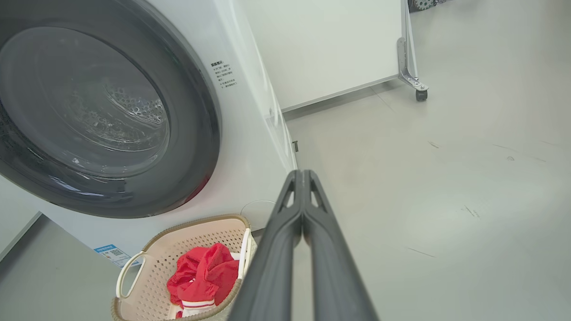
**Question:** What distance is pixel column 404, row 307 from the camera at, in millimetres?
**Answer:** About 396 millimetres

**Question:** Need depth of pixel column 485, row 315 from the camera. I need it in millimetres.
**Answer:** About 348 millimetres

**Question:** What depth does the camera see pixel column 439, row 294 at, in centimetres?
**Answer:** About 39.1 centimetres

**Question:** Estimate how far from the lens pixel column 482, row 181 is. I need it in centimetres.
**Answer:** About 52.8 centimetres

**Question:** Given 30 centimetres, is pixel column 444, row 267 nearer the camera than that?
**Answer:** No

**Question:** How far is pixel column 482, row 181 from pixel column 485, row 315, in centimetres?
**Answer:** About 30.3 centimetres

